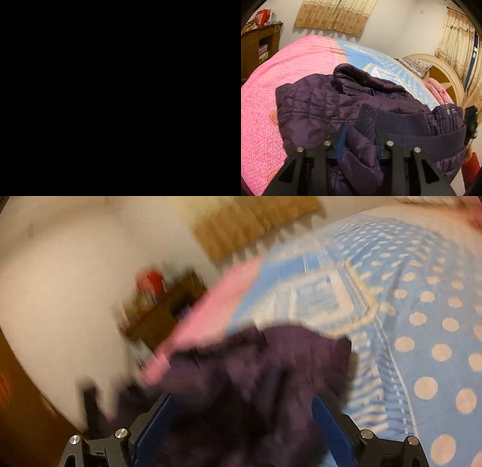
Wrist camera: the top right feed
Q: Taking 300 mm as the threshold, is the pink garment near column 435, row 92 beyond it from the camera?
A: yes
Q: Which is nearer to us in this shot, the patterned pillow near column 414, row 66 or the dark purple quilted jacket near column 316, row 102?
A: The nearer one is the dark purple quilted jacket.
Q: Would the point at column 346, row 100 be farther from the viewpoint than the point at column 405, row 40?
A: no
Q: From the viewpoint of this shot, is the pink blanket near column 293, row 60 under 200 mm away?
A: no
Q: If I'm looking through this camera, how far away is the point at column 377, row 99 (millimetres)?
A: Somewhere near 242 mm.
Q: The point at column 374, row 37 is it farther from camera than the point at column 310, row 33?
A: yes
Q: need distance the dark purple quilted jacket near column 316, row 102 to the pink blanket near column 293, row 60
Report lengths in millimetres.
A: I'd say 269 mm.
